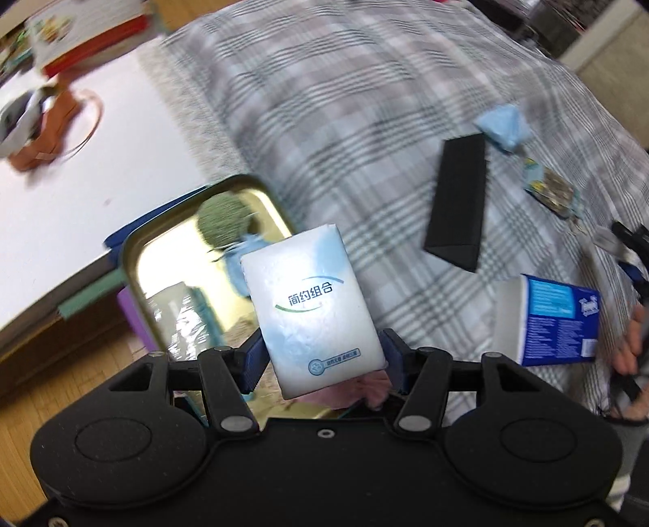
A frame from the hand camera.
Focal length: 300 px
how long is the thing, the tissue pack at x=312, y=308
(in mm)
64
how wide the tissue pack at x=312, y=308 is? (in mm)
44
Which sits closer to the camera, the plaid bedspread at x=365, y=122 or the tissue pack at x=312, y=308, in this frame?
tissue pack
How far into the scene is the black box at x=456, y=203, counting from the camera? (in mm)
294
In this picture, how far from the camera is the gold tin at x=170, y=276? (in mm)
318
